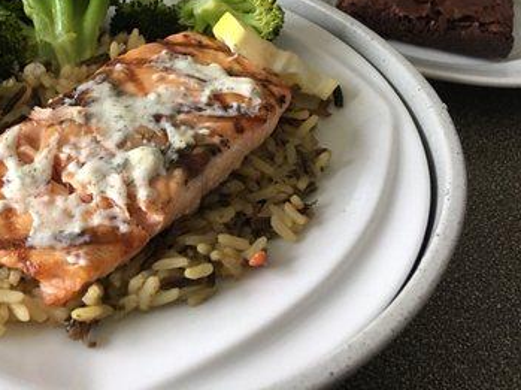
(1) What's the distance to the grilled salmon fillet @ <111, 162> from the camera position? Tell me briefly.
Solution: Close to 37.4 cm.
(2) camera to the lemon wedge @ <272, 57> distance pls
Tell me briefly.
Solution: Close to 43.5 cm.
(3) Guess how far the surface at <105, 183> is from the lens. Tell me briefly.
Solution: Maybe 36.8 cm.
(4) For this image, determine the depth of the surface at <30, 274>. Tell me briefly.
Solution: Looks like 35.4 cm.
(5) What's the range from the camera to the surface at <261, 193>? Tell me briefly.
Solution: Looks like 39.9 cm.
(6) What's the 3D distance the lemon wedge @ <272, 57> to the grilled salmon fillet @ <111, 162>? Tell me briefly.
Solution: About 8.9 cm.
